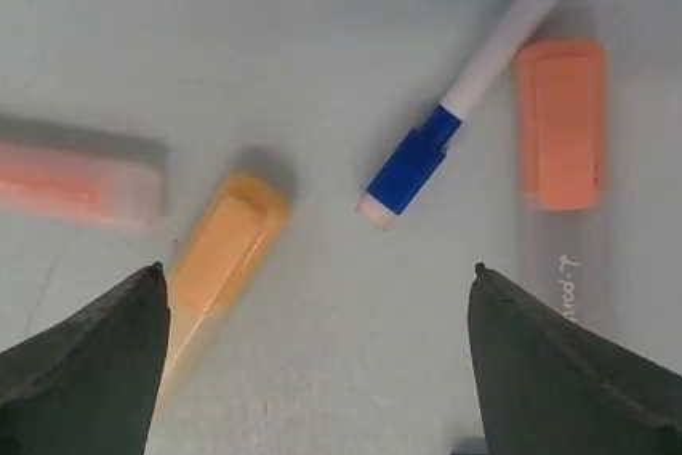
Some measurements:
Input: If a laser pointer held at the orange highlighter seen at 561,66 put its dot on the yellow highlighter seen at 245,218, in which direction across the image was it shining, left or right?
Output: Left.
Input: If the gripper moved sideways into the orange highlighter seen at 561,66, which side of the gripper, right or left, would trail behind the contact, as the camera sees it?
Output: Left.
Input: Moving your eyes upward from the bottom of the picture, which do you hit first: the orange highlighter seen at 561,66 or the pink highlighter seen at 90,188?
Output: The pink highlighter.
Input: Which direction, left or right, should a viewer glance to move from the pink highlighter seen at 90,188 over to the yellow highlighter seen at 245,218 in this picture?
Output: Right.
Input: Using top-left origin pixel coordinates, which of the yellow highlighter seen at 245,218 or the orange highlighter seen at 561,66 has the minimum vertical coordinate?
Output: The orange highlighter.
